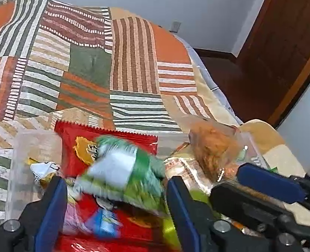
the green snack packet at [125, 177] camera depth:
125 millimeters.
est. distance the green snack packet at [125, 177] to the bedspread at [80, 61]:
401 millimeters.
range offset point [242, 147] behind the red bag at [68, 148]:
69 millimeters.
